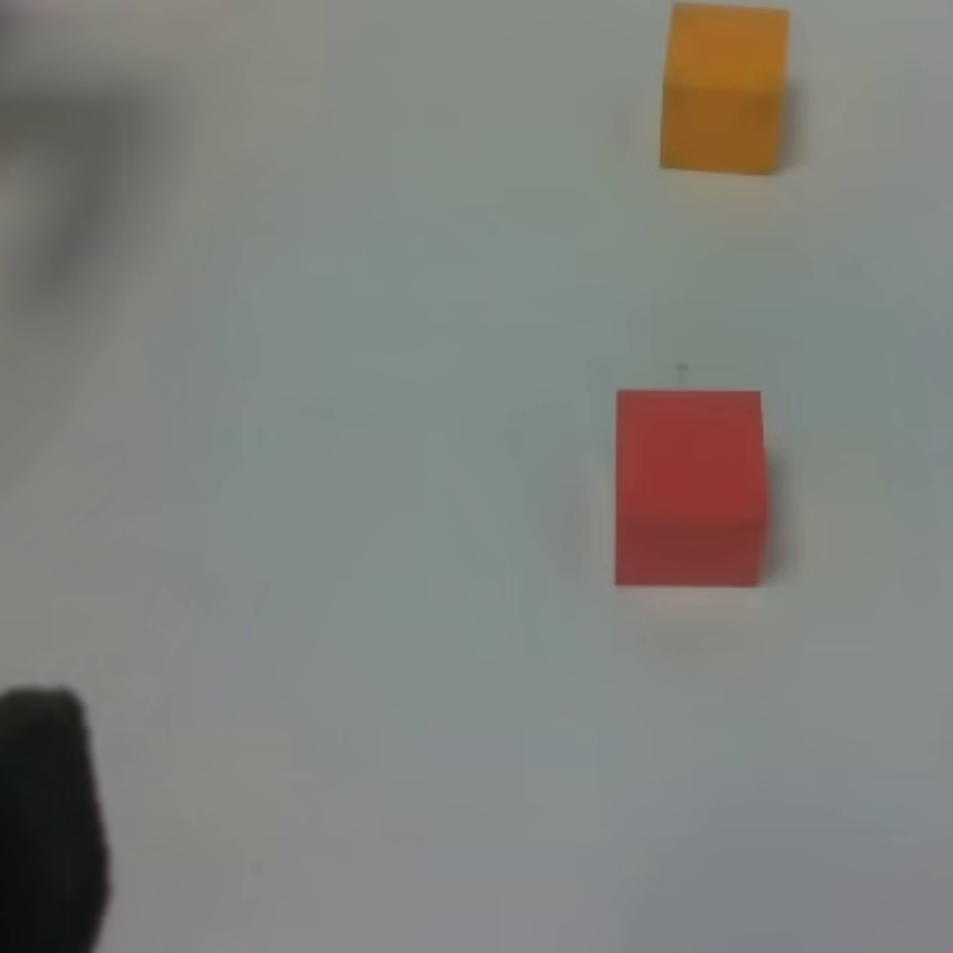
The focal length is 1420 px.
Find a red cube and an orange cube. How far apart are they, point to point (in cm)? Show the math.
Red cube: at (691, 488), depth ≈ 37.1 cm
Orange cube: at (729, 90), depth ≈ 47.5 cm
Offset across the image ≈ 12.7 cm
Depth offset = 47.5 - 37.1 = 10.4 cm
Total distance = √(offset across the image² + depth offset²) = √(12.7² + 10.4²) = 16.4 cm
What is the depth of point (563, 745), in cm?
37.0
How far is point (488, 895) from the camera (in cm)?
34.6
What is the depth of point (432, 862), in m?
0.35
